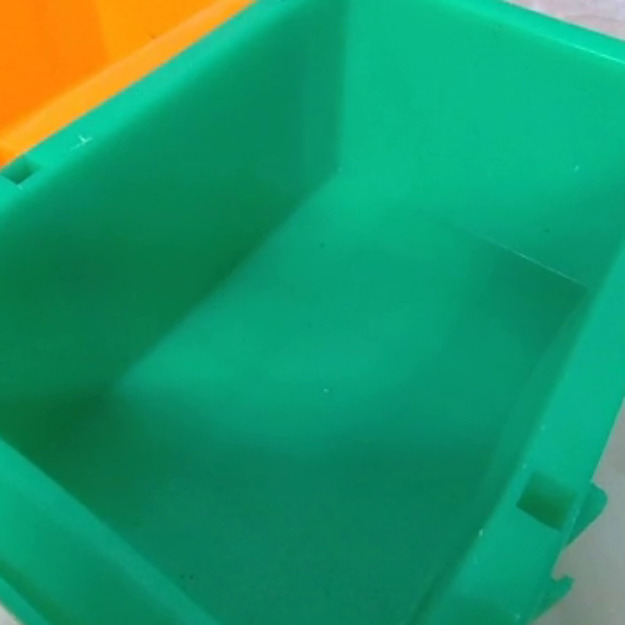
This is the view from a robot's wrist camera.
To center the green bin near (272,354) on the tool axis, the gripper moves 0.8 cm to the left and 4.2 cm down.
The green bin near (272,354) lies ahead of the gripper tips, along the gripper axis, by 10.3 cm.
